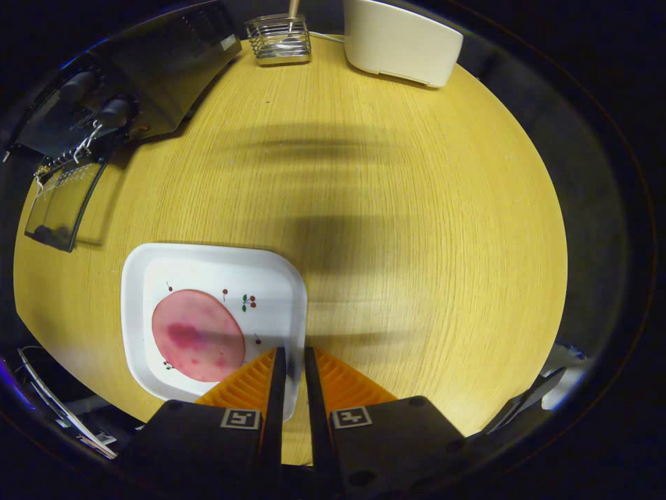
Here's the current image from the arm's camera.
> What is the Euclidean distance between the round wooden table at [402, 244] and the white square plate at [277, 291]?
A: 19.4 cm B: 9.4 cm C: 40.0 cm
B
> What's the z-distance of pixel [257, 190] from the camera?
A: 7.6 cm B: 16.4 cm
B
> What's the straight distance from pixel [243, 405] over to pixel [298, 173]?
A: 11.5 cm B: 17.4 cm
B
